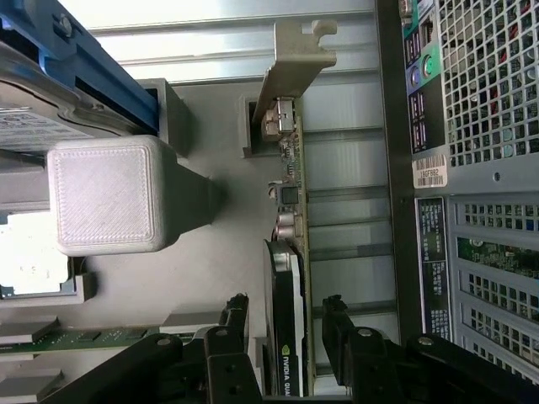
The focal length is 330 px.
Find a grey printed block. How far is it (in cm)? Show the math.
Position in the image: (105, 193)
Opposite edges: (131, 137), (139, 252)
Span in pixels = √((139 - 131)² + (252 - 137)²) = 115 px
Real span ≈ 2.7 cm
Distance from the camera = focal length × real span / span in pixels = 330 × 2.7 / 115 = 7.7 cm
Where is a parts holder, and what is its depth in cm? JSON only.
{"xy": [210, 253], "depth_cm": 22.0}
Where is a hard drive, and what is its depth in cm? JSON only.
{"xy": [33, 126], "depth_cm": 13.7}
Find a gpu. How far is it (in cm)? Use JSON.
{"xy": [285, 262], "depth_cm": 14.3}
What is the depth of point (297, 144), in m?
0.14
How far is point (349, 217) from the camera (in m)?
0.23
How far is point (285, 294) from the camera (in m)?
0.14
